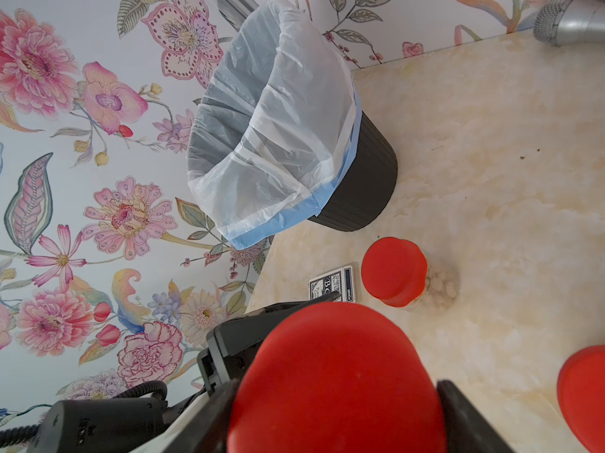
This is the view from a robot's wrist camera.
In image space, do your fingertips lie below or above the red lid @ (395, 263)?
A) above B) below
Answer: B
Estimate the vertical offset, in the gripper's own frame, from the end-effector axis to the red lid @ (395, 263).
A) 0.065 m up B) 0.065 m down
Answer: B
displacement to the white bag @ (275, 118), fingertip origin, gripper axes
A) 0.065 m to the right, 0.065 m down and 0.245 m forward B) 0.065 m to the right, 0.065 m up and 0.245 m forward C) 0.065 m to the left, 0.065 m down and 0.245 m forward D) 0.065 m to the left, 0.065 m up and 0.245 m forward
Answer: D
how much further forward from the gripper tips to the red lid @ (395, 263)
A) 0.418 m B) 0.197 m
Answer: B
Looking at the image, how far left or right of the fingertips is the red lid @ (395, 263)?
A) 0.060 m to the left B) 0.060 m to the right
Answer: B
